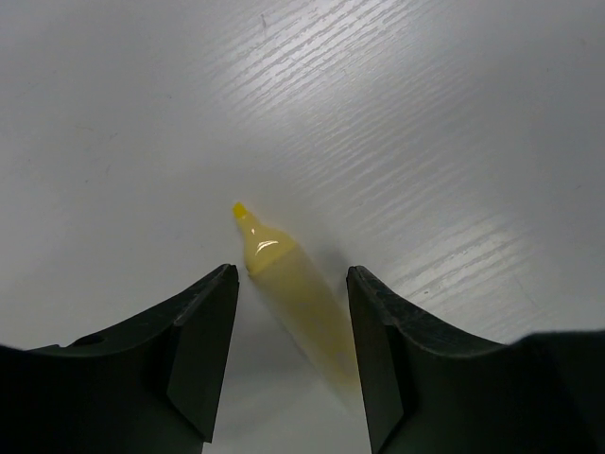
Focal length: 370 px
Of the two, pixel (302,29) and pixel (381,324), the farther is pixel (302,29).
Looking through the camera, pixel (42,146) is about 148 mm away.
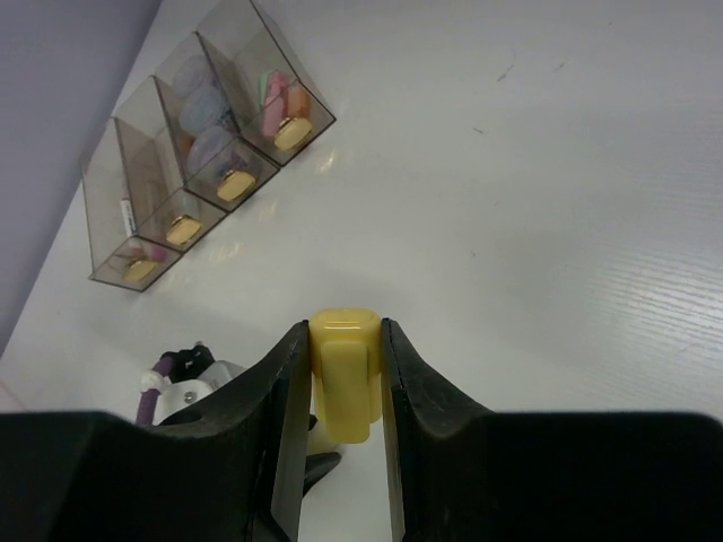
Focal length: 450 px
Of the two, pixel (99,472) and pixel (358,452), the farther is pixel (358,452).
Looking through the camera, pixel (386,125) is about 414 mm away.
